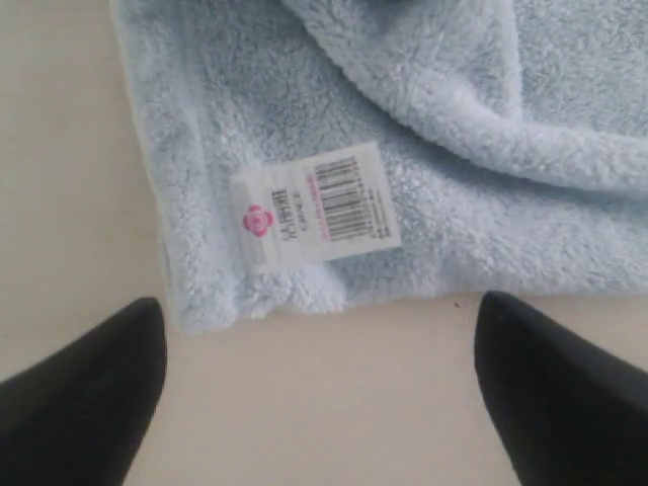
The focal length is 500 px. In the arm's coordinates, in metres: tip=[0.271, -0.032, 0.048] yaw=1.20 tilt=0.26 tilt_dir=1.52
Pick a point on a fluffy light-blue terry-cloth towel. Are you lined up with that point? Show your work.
Fluffy light-blue terry-cloth towel: at (502, 108)
Spot straight below the gripper: (290, 275)
Error right in the image ≈ 0.076 m
Error up in the image ≈ 0.053 m
Image right, in the arm's axes = (cos(yaw), sin(yaw)) = (cos(1.20), sin(1.20)) = (0.362, 0.932)
Image up, in the arm's axes = (-sin(yaw), cos(yaw)) = (-0.932, 0.362)
Move = error right · image right + error up · image up = 0.076 · (0.362, 0.932) + 0.053 · (-0.932, 0.362) = (-0.022, 0.090) m
New position = tip + move = (0.271, -0.032) + (-0.022, 0.090) = (0.249, 0.058) m
Length of the move = √((-0.022)² + 0.090²) = 0.093 m
Lined up (within 0.02 m)? 0.093 ≥ 0.02, so no
